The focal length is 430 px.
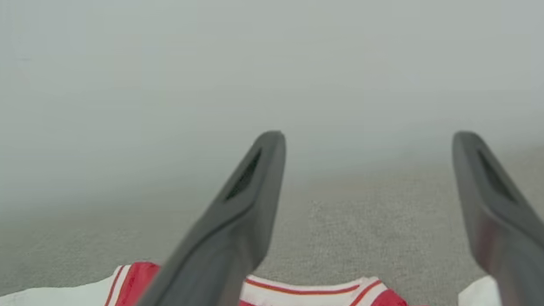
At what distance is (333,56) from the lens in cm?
55.8

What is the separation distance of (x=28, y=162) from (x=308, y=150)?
456 mm

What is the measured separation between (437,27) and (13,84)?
606 millimetres

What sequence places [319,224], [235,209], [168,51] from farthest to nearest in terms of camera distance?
1. [168,51]
2. [319,224]
3. [235,209]

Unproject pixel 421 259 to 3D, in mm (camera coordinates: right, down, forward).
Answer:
(118, 85, 328)

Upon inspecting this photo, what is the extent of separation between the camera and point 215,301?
0.073 meters

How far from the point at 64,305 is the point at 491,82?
0.538 meters

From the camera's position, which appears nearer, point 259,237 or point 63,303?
point 259,237

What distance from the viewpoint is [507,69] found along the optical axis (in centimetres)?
51.7

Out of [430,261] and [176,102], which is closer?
[430,261]

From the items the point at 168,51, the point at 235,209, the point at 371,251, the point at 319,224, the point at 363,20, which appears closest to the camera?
the point at 235,209

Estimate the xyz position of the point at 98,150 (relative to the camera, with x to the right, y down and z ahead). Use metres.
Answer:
(-0.262, -0.005, 0.721)

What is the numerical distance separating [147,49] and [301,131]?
0.236 m

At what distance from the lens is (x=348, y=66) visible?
1.842 feet

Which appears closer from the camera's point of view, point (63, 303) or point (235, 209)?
point (235, 209)

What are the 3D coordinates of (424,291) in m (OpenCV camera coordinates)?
(0.111, 0.102, 0.303)

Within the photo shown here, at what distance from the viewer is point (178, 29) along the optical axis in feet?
1.907

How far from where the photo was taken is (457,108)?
0.562 metres

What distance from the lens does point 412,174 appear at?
1.440 feet

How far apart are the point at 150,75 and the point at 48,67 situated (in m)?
0.146

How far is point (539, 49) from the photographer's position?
49.3 cm

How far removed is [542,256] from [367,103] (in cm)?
53.5

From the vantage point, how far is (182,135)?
67.5cm
